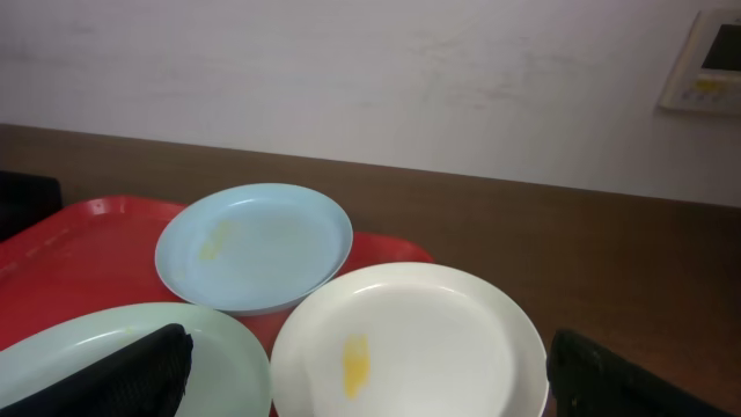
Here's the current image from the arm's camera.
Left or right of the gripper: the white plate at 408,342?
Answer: right
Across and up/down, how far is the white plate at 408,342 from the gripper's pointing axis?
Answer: 3.0cm right; 14.1cm down
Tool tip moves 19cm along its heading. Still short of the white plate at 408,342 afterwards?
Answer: no
